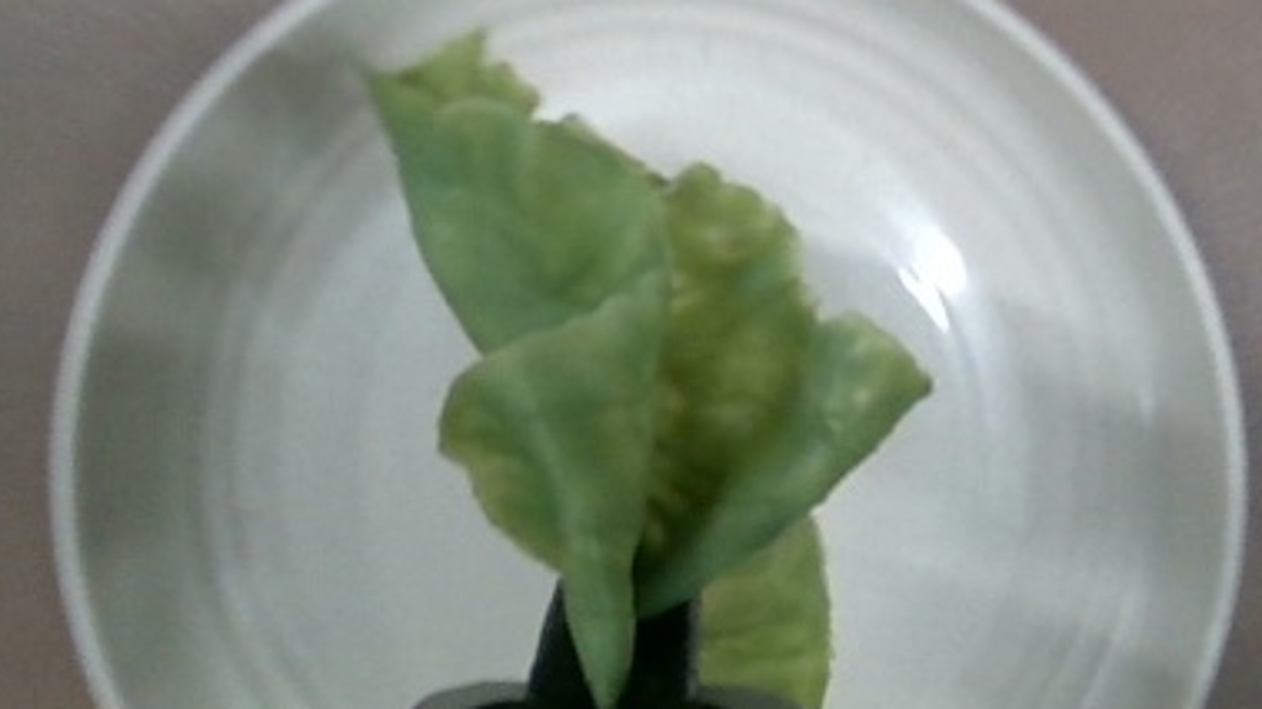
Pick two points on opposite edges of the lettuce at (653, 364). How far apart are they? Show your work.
Physical span ~ 8.9 cm
Edges: (455, 40), (827, 647)
Apparent span = sqrt((827 - 455)**2 + (647 - 40)**2) = 712 px
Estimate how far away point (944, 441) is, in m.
0.228
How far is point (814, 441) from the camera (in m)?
0.139
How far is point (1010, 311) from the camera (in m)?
0.226
